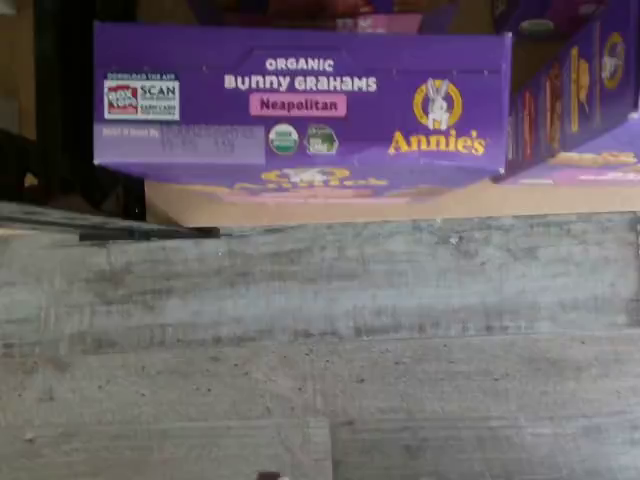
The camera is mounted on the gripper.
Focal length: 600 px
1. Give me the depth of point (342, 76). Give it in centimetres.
20 centimetres.
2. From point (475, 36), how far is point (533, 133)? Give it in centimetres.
13 centimetres.
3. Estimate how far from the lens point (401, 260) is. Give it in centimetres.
47 centimetres.
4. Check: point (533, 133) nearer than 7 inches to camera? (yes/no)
No.
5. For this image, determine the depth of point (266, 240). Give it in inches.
19 inches.
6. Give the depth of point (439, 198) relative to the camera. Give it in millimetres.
399 millimetres.
